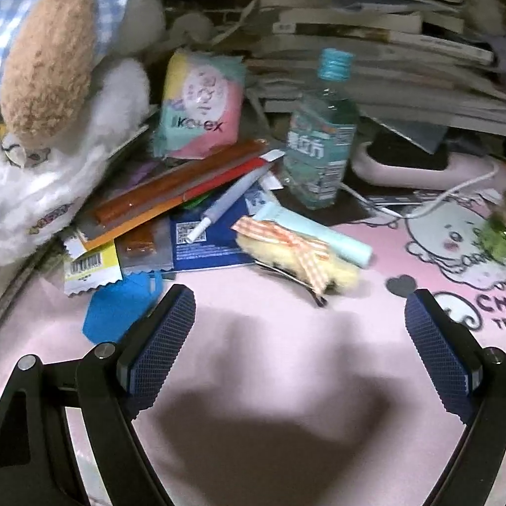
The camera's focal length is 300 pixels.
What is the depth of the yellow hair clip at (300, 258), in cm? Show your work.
Actual span ≈ 6.9 cm
Edges: (238, 220), (351, 289)
Span in pixels = √((351 - 238)² + (289 - 220)²) = 132 px
Distance = focal length · actual span / span in pixels = 300 · 6.9 / 132 = 15.7 cm
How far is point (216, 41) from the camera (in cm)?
32.8
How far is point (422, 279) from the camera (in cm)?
18.4
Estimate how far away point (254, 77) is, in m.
0.291
